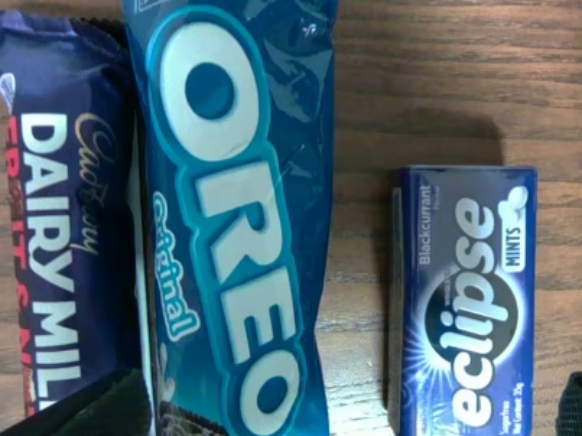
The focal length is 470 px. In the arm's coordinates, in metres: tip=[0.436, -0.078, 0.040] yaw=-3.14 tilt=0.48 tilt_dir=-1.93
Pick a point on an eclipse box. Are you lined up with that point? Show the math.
Eclipse box: at (464, 207)
Spot straight below the gripper: (335, 376)
Offset right in the image ≈ 0.035 m
Offset up in the image ≈ 0.040 m
Image right, in the arm's axes = (cos(yaw), sin(yaw)) = (cos(-3.14), sin(-3.14)) = (-1.000, -0.002)
Image up, in the arm's axes = (-sin(yaw), cos(yaw)) = (0.002, -1.000)
Move = offset right × image right + offset up × image up = 0.035 × (-1.000, -0.002) + 0.040 × (0.002, -1.000) = (-0.035, -0.040) m
Target = tip + move = (0.436, -0.078) + (-0.035, -0.040) = (0.401, -0.118) m
Distance to move = √((-0.035)² + (-0.040)²) = 0.053 m
Lined up (within 0.02 m)? 0.053 ≥ 0.02, so no
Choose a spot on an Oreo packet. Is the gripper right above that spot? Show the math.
Oreo packet: at (228, 29)
Spot straight below the gripper: (335, 376)
Offset right in the image ≈ -0.024 m
Offset up in the image ≈ 0.075 m
Image right, in the arm's axes = (cos(yaw), sin(yaw)) = (cos(-3.14), sin(-3.14)) = (-1.000, -0.002)
Image up, in the arm's axes = (-sin(yaw), cos(yaw)) = (0.002, -1.000)
Move = offset right × image right + offset up × image up = -0.024 × (-1.000, -0.002) + 0.075 × (0.002, -1.000) = (0.024, -0.075) m
Target = tip + move = (0.436, -0.078) + (0.024, -0.075) = (0.460, -0.153) m
Distance to move = √(0.024² + (-0.075)²) = 0.079 m
Lined up (within 0.02 m)? 0.079 ≥ 0.02, so no
